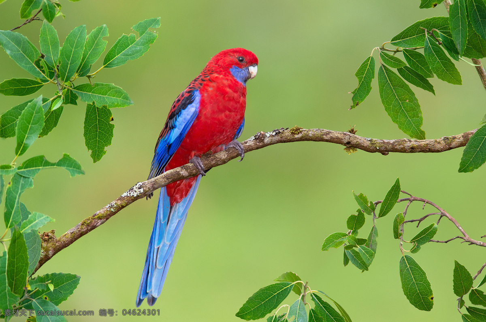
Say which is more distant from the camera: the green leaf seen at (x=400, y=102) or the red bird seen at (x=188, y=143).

the red bird

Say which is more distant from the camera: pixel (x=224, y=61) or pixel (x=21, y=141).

pixel (x=224, y=61)

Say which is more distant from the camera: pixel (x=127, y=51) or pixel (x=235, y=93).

pixel (x=235, y=93)

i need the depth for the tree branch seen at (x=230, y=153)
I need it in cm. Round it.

63 centimetres

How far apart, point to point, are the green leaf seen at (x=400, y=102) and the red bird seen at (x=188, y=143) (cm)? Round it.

28 centimetres

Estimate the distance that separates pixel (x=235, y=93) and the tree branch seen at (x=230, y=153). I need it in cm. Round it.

10 centimetres

